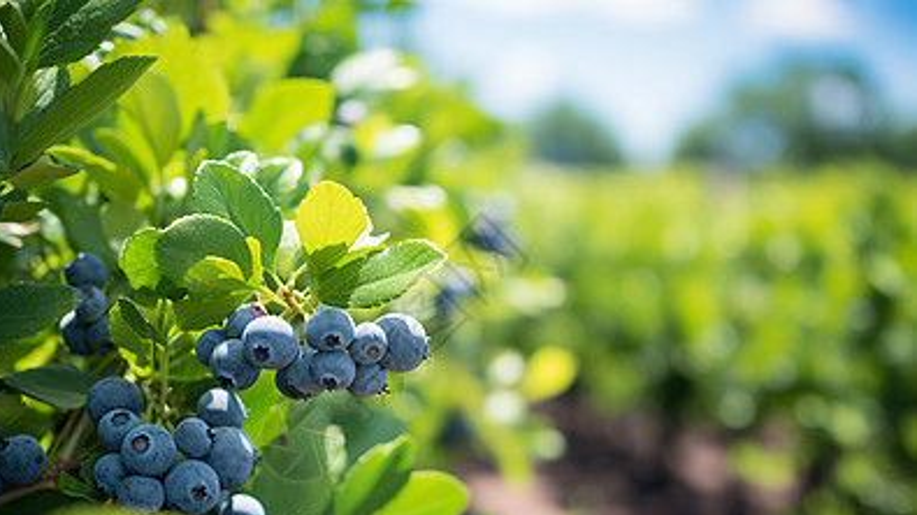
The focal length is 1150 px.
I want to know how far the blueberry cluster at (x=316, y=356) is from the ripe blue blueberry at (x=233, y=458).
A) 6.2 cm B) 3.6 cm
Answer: B
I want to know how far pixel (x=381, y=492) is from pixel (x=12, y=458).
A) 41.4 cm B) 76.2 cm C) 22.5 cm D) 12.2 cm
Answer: D
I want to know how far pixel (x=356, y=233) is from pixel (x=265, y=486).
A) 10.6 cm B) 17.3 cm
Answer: A
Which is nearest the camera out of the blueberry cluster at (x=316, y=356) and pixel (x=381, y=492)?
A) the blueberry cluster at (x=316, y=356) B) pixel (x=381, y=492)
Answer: A
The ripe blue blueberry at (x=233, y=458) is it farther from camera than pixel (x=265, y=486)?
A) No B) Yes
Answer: A
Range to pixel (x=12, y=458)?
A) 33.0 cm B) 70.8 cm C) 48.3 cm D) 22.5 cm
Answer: A
